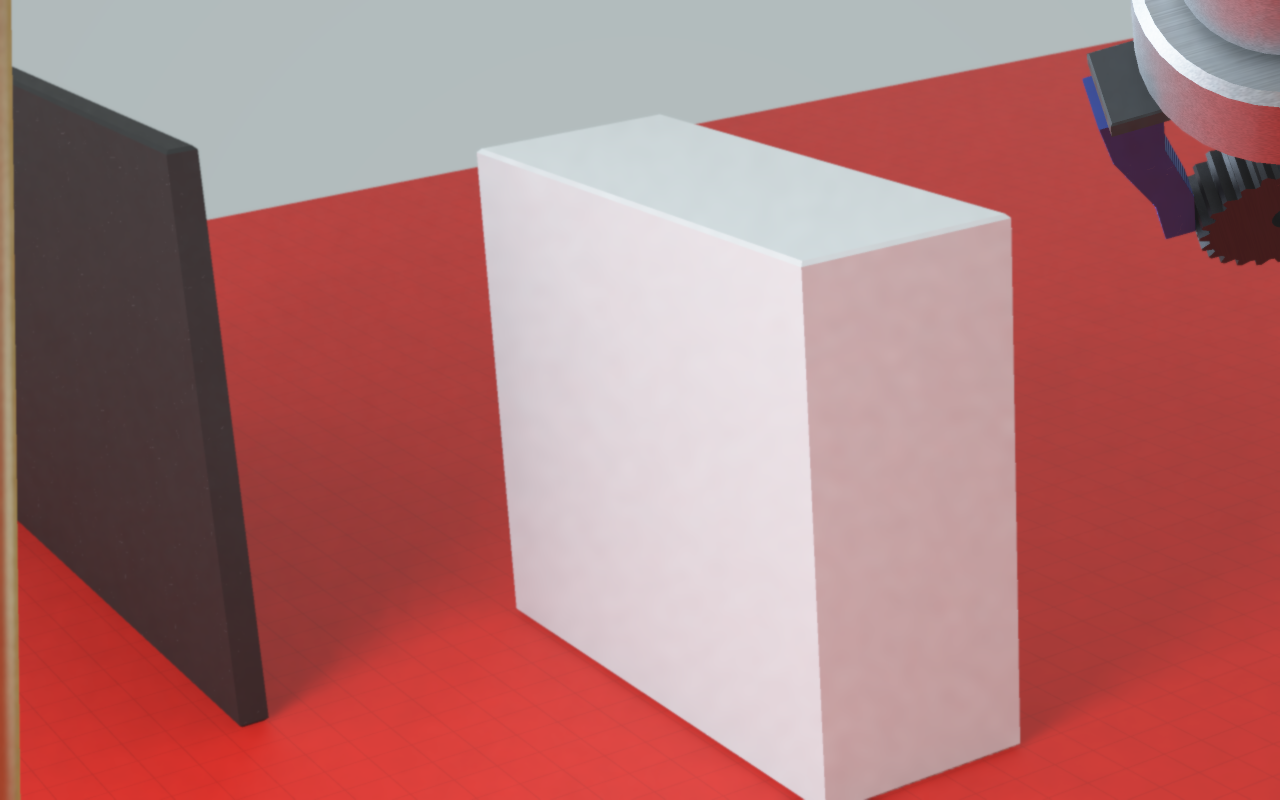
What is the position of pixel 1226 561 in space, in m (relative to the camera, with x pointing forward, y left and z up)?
(2.861, -0.676, -0.186)

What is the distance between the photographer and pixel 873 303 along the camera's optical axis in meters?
2.227

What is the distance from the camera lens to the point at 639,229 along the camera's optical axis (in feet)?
7.908

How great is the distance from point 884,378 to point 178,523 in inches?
32.37

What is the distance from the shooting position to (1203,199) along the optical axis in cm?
66.2

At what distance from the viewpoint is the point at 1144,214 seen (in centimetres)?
431.6

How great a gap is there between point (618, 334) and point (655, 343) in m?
0.073

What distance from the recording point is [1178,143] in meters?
4.791

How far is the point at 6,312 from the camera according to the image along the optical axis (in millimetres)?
267

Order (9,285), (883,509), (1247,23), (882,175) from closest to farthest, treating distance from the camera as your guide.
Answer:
(9,285) → (1247,23) → (883,509) → (882,175)

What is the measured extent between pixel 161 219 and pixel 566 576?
60.1cm

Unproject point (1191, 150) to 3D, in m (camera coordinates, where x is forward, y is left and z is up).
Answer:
(4.731, -1.051, 0.475)

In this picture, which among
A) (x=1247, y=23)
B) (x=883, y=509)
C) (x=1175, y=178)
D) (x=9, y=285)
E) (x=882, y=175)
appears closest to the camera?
(x=9, y=285)

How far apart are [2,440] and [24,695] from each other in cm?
255.3

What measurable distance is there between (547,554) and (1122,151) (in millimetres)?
2159

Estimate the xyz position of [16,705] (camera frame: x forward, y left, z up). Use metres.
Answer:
(0.277, 0.070, -0.034)

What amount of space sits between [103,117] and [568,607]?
725mm

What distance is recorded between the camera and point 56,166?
2.734m

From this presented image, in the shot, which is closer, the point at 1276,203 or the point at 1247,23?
the point at 1247,23

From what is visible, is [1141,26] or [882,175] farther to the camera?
[882,175]

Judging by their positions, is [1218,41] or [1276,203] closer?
[1218,41]

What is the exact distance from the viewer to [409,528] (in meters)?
3.127

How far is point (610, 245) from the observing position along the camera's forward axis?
8.098ft
